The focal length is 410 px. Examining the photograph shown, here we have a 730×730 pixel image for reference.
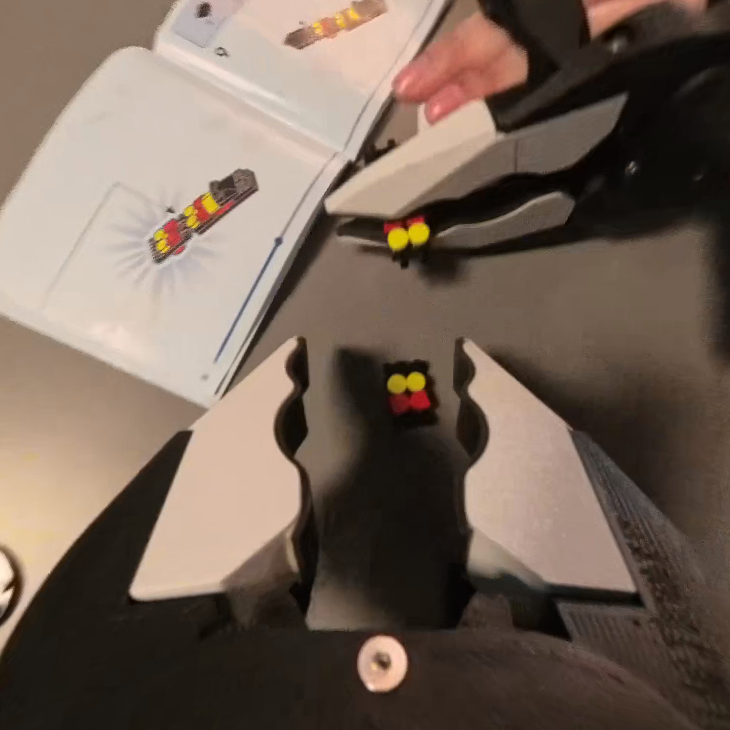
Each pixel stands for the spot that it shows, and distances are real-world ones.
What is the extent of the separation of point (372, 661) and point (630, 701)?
30 millimetres

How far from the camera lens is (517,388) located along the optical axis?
0.105m

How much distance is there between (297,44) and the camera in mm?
209

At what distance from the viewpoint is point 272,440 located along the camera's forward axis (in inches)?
3.53

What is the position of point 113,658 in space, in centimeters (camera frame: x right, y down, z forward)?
(-3.3, 3.9, 5.4)

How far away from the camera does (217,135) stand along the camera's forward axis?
18.2cm

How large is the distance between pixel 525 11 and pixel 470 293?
0.100 metres

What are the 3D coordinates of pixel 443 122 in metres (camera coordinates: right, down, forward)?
(0.027, -0.079, 0.138)

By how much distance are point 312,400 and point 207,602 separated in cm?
11.3

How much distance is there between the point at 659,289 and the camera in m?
0.210

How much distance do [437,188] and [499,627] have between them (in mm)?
134

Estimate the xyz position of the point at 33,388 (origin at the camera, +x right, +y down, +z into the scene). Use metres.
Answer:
(-0.122, 0.010, 0.159)

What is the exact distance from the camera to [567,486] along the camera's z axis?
76 mm

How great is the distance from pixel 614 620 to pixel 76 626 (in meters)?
0.076

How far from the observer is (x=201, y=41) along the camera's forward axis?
20.0 centimetres

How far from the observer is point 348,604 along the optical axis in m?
0.153

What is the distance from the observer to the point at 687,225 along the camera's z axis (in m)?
0.223
